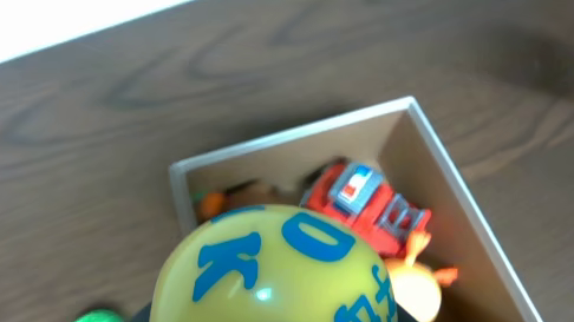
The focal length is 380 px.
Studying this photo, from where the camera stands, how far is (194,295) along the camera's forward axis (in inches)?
2.60

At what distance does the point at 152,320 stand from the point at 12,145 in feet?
1.29

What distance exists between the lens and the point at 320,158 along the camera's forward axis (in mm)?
333

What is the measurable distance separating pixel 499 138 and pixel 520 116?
0.04 metres

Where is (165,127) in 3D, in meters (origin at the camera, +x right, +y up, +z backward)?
(-0.125, 0.034, -0.390)

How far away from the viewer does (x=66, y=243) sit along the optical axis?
0.33 meters

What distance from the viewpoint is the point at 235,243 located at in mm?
72

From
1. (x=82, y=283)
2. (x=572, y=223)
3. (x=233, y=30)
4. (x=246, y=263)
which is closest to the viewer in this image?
(x=246, y=263)

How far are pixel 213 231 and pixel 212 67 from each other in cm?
37.8

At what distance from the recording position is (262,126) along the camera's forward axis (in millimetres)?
398

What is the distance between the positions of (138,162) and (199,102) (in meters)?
0.09

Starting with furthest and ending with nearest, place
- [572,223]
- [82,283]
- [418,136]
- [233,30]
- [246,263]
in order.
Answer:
[233,30]
[572,223]
[82,283]
[418,136]
[246,263]

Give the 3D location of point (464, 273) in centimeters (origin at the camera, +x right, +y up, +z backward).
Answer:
(13.0, -8.3, -28.4)

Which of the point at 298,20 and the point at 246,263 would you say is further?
the point at 298,20

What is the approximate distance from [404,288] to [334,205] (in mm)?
76

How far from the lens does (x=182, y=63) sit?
429 millimetres

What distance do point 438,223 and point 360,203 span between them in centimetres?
6.6

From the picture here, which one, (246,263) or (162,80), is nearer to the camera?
(246,263)

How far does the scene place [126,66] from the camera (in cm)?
42.3

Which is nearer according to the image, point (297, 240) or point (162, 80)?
point (297, 240)

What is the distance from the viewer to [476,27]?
0.48 m

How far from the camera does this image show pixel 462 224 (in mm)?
271

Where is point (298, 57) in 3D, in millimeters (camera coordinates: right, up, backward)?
(12, 117, -442)
